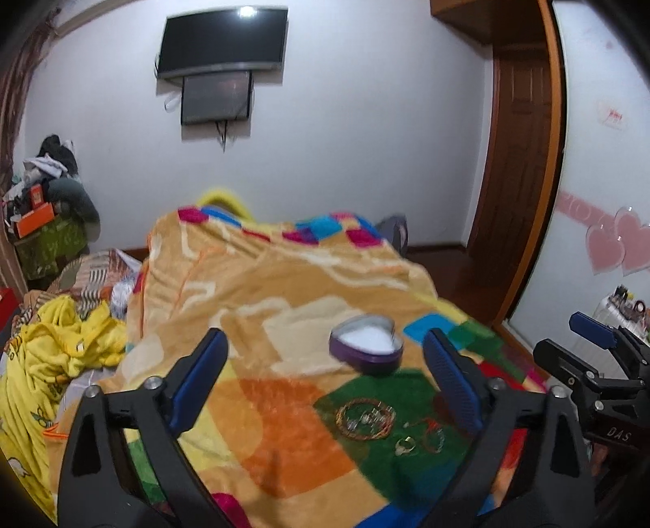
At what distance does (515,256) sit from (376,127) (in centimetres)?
142.8

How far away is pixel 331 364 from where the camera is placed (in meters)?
0.31

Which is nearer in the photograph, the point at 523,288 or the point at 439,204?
the point at 523,288

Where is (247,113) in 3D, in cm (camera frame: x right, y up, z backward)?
(-42.2, 80.5, -113.1)

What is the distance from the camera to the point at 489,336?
0.38m

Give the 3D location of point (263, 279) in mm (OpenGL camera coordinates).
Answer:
(-114, -32, -451)

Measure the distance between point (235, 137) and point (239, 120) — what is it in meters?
0.10

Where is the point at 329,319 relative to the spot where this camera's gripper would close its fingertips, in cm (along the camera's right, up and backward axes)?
(0.8, -6.1, -27.7)

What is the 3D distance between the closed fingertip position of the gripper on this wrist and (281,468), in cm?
15.0

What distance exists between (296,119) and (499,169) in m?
1.63

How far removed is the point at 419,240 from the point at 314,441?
2.00 m

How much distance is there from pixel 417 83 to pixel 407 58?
8.07 inches

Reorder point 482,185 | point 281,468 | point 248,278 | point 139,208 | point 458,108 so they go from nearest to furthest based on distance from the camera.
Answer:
point 281,468, point 248,278, point 139,208, point 458,108, point 482,185

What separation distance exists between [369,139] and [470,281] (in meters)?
1.29

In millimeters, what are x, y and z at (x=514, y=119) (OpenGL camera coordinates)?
(1484, 1118, -1290)

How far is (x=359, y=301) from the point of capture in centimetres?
45.5

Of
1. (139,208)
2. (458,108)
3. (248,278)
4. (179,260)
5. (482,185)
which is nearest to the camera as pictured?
(248,278)

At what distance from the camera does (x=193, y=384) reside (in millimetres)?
74

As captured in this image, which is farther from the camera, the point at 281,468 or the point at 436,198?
the point at 436,198

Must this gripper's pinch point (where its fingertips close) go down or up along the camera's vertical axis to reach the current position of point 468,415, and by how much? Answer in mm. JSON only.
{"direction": "down", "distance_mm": 17}

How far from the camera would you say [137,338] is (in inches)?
15.88

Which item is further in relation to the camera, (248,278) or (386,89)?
(386,89)

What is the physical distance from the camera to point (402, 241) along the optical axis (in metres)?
1.56

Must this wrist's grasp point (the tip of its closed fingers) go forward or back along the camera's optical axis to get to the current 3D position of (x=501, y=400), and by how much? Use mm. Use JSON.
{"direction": "back", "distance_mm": 75}

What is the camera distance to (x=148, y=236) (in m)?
0.67

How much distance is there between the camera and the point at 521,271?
0.97 meters

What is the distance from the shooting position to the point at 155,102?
963 millimetres
